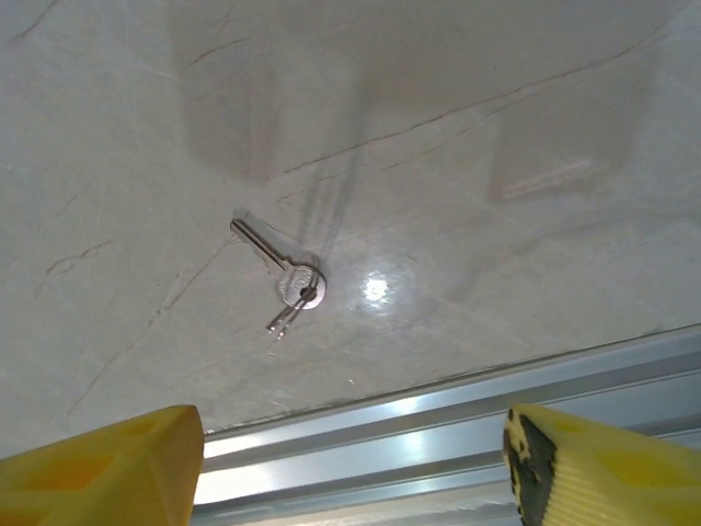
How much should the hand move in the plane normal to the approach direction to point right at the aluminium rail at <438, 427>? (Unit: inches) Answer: 1.4 in right, 2.6 in down
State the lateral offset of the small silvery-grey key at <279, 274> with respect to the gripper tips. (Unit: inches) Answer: 1.0 in left
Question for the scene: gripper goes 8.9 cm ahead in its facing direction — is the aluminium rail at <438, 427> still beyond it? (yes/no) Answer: no
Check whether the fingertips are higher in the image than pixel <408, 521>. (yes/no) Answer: yes
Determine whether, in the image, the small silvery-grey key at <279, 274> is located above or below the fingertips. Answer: above
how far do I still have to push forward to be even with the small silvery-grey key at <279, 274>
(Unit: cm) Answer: 6.4 cm
